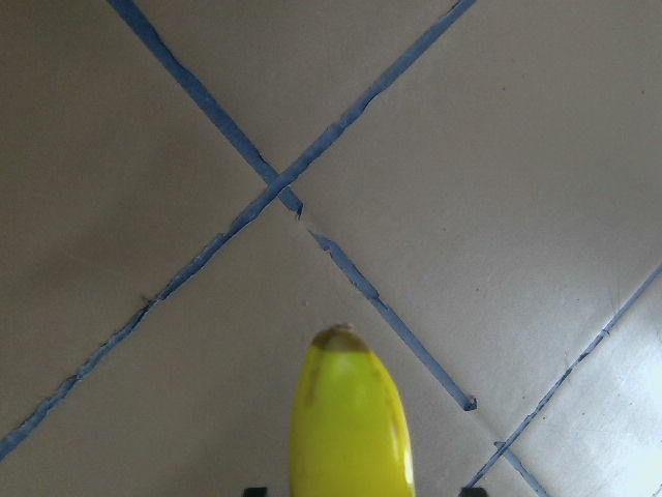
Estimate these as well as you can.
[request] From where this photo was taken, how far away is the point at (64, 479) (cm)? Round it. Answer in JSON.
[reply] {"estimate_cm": 31}
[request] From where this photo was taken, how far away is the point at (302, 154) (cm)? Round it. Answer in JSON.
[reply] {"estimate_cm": 32}
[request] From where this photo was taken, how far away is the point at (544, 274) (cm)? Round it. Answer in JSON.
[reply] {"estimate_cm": 46}
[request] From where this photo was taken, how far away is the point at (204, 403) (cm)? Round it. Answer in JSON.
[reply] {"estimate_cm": 34}
